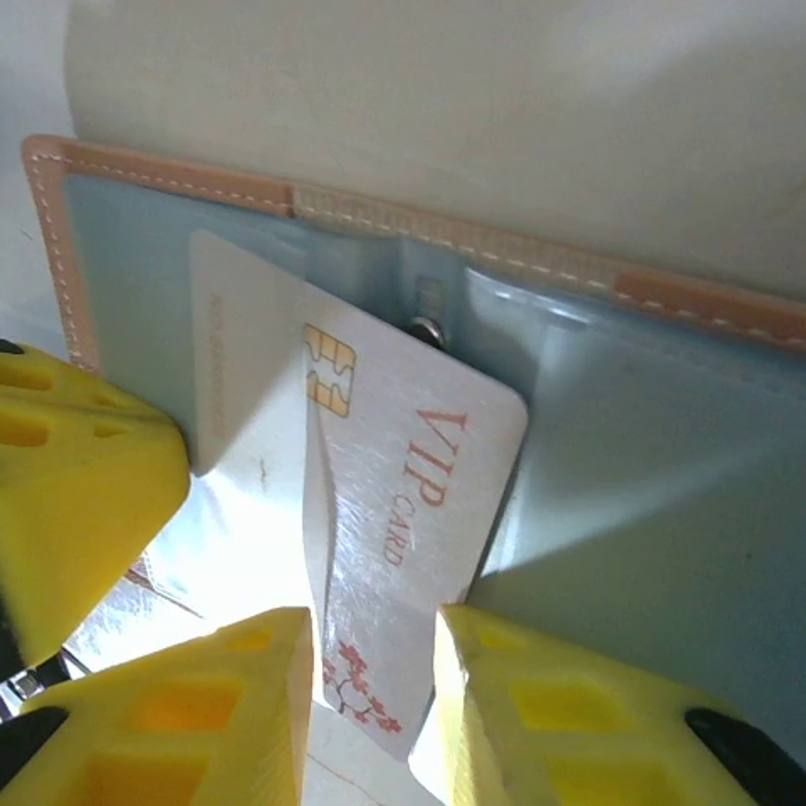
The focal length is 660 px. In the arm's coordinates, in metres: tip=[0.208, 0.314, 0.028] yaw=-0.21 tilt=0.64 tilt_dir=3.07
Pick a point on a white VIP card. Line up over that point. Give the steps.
White VIP card: at (395, 444)
Going straight down, the gripper lands at: (410, 600)
Offset right in the image ≈ -0.004 m
Offset up in the image ≈ 0.027 m
Image right, in the arm's axes = (cos(yaw), sin(yaw)) = (cos(-0.21), sin(-0.21)) = (0.978, -0.208)
Image up, in the arm's axes = (-sin(yaw), cos(yaw)) = (0.208, 0.978)
Move = offset right · image right + offset up · image up = -0.004 · (0.978, -0.208) + 0.027 · (0.208, 0.978) = (0.002, 0.027) m
Goal = tip + move = (0.208, 0.314) + (0.002, 0.027) = (0.210, 0.341) m
Distance to move = √(0.002² + 0.027²) = 0.027 m
Lined up already (within 0.02 m)? 0.027 ≥ 0.02, so no
